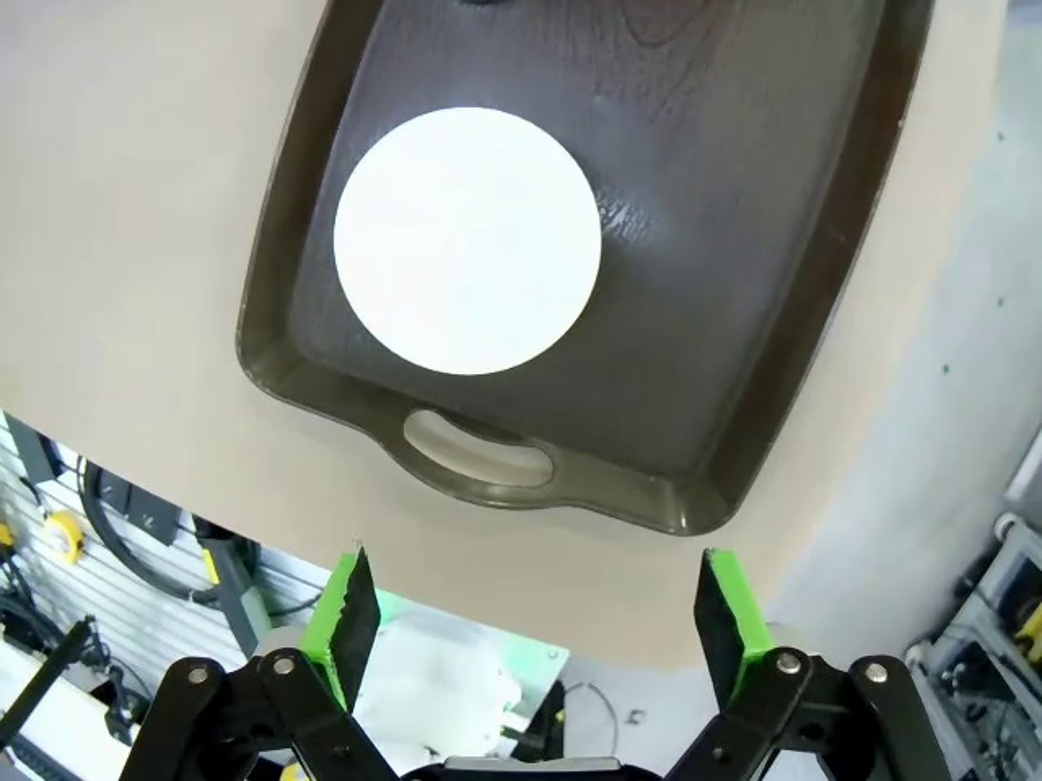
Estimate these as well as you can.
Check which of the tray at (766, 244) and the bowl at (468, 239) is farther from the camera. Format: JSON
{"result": "tray"}
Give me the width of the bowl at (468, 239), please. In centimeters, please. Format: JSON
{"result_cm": 11.2}
